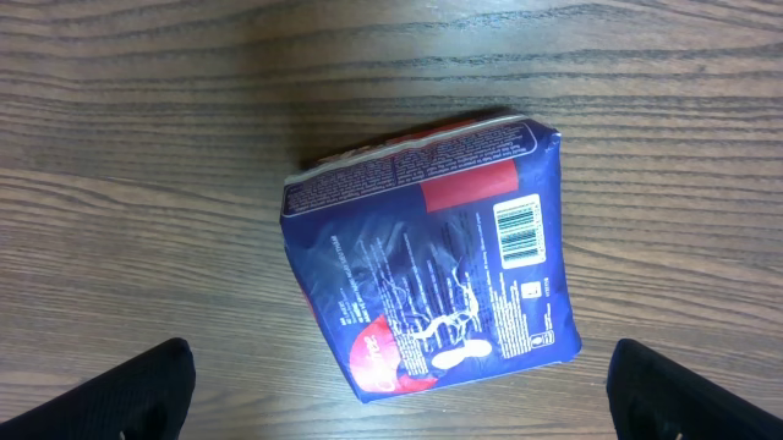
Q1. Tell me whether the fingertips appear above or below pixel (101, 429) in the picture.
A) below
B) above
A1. B

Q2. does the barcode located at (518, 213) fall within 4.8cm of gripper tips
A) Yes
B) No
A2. B

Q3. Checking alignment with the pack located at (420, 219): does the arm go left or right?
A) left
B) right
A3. B

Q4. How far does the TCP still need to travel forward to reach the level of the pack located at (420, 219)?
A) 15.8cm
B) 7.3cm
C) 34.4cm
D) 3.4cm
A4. B

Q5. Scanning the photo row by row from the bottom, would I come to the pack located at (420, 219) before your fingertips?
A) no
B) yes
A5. A

